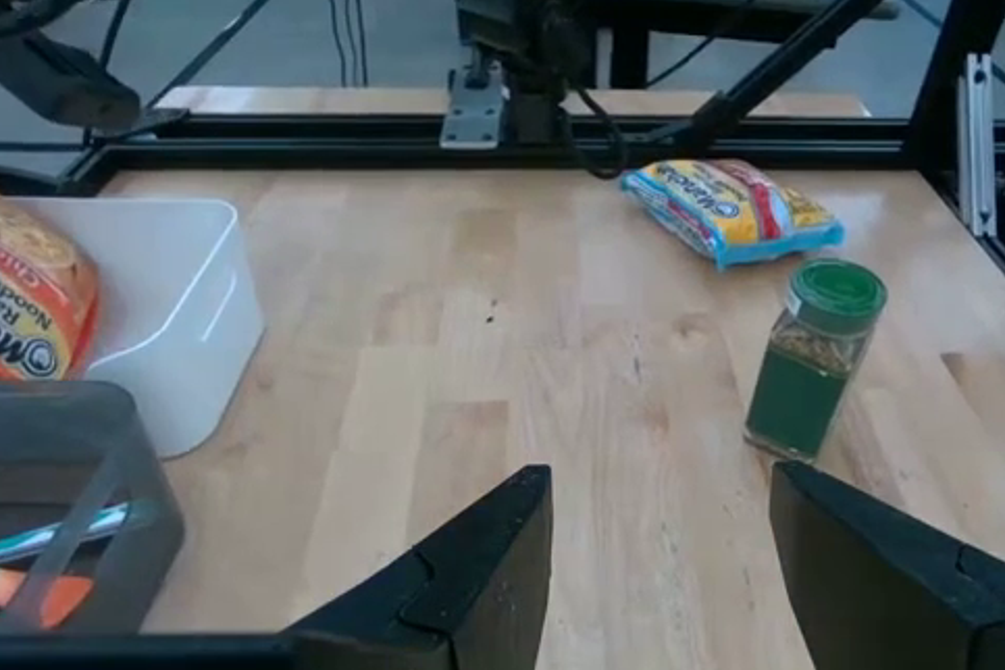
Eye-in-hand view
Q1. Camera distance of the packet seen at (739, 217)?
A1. 18.7 in

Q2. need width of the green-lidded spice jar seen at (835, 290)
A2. 1.6 in

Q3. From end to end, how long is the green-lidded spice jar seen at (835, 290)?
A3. 4.3 in

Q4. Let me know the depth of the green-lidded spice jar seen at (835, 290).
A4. 12.2 in

